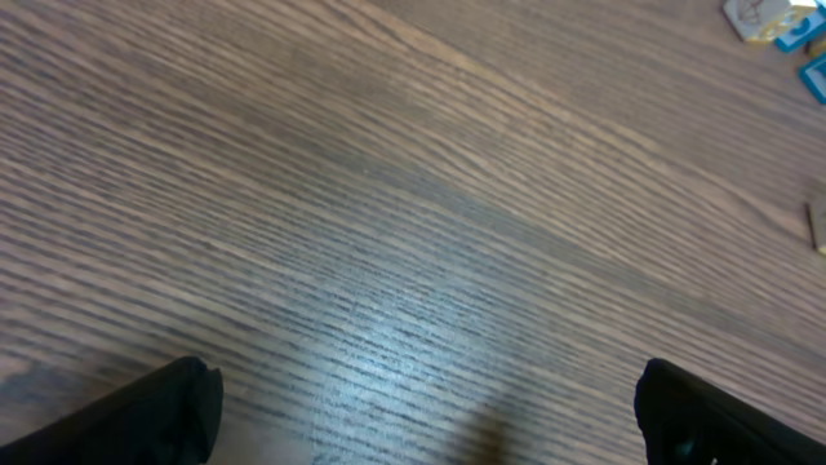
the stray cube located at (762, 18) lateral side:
Right.
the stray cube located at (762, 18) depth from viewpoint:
0.262 m.
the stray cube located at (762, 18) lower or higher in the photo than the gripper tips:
Higher.
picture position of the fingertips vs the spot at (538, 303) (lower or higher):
Lower.
